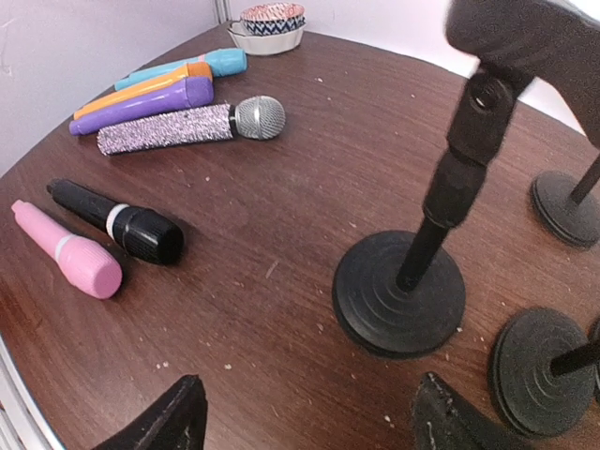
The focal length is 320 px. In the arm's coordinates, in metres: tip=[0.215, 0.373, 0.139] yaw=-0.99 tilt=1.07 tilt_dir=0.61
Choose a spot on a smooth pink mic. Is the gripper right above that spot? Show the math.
Smooth pink mic: pixel (88, 266)
Going straight down, the gripper lands at: (317, 413)
Error right in the picture ≈ -0.185 m
Error up in the picture ≈ 0.093 m
Picture right, in the arm's axes = (cos(yaw), sin(yaw)) = (cos(-0.99), sin(-0.99)) = (0.549, -0.836)
Picture up, in the arm's axes = (-sin(yaw), cos(yaw)) = (0.836, 0.549)
Move = error right × picture right + error up × picture up = -0.185 × (0.549, -0.836) + 0.093 × (0.836, 0.549) = (-0.024, 0.206) m
Target = tip + move = (0.215, 0.373) + (-0.024, 0.206) = (0.191, 0.579) m
Distance to move = √((-0.024)² + 0.206²) = 0.207 m
Lined up (within 0.02 m)? 0.207 ≥ 0.02, so no
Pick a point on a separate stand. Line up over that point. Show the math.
Separate stand: pixel (545, 361)
Going straight down, the gripper lands at: (317, 413)
Error right in the picture ≈ 0.181 m
Error up in the picture ≈ 0.013 m
Picture right, in the arm's axes = (cos(yaw), sin(yaw)) = (cos(-0.99), sin(-0.99)) = (0.549, -0.836)
Picture up, in the arm's axes = (-sin(yaw), cos(yaw)) = (0.836, 0.549)
Move = error right × picture right + error up × picture up = 0.181 × (0.549, -0.836) + 0.013 × (0.836, 0.549) = (0.110, -0.144) m
Target = tip + move = (0.215, 0.373) + (0.110, -0.144) = (0.325, 0.229) m
Distance to move = √(0.110² + (-0.144)²) = 0.181 m
Lined up before moving (within 0.02 m)? 0.181 ≥ 0.02, so no
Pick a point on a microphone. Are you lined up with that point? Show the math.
Microphone: pixel (259, 117)
Going straight down, the gripper lands at: (317, 413)
Error right in the picture ≈ -0.054 m
Error up in the picture ≈ 0.275 m
Picture right, in the arm's axes = (cos(yaw), sin(yaw)) = (cos(-0.99), sin(-0.99)) = (0.549, -0.836)
Picture up, in the arm's axes = (-sin(yaw), cos(yaw)) = (0.836, 0.549)
Move = error right × picture right + error up × picture up = -0.054 × (0.549, -0.836) + 0.275 × (0.836, 0.549) = (0.200, 0.196) m
Target = tip + move = (0.215, 0.373) + (0.200, 0.196) = (0.415, 0.569) m
Distance to move = √(0.200² + 0.196²) = 0.280 m
Lined up (within 0.02 m)? 0.280 ≥ 0.02, so no
